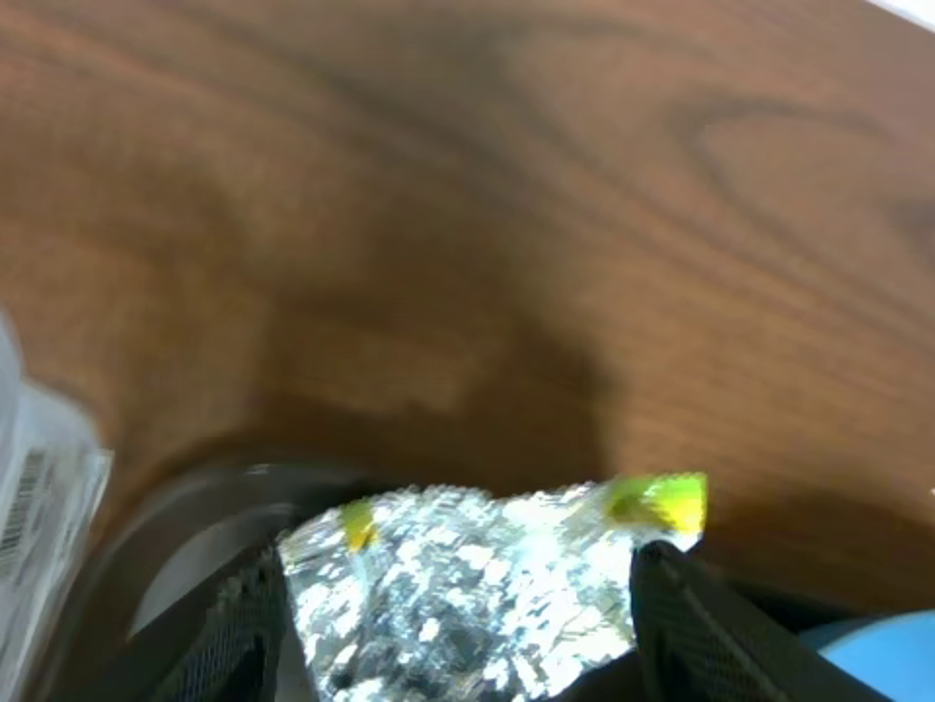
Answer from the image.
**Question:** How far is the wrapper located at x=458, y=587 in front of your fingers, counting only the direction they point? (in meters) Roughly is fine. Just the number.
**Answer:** 0.04

